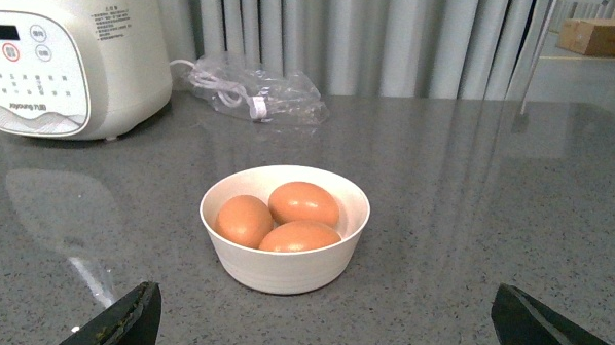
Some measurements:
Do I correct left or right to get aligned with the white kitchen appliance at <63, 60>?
Left.

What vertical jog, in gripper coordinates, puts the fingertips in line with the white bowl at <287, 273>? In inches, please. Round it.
4 inches down.

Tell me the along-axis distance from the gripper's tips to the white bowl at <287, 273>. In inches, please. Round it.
5 inches.

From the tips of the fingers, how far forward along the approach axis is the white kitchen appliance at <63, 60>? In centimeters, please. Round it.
37 centimeters.

